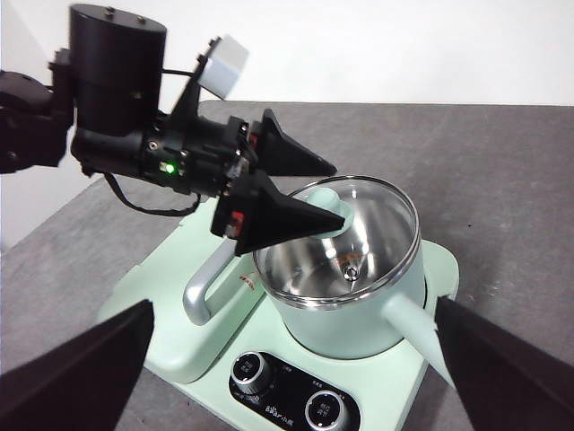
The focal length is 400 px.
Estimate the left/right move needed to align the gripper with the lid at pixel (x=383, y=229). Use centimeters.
The off-center distance of the lid at pixel (x=383, y=229) from the gripper centerline is 8.4 cm right.
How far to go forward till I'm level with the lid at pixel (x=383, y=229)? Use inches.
The approach-axis offset between the TCP and the lid at pixel (x=383, y=229) is 9.7 in.
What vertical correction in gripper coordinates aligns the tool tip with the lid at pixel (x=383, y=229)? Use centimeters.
The up/down move of the end effector in its own frame that lines it up with the lid at pixel (x=383, y=229) is 7.9 cm down.
